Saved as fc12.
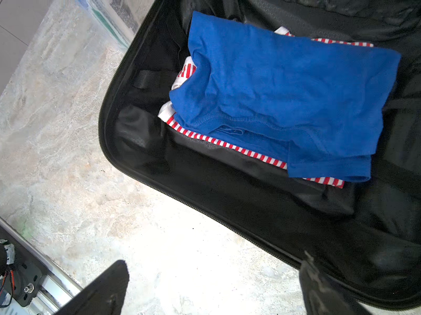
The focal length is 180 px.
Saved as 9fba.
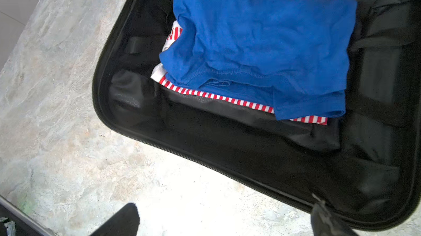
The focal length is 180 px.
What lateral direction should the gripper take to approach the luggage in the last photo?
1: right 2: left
1
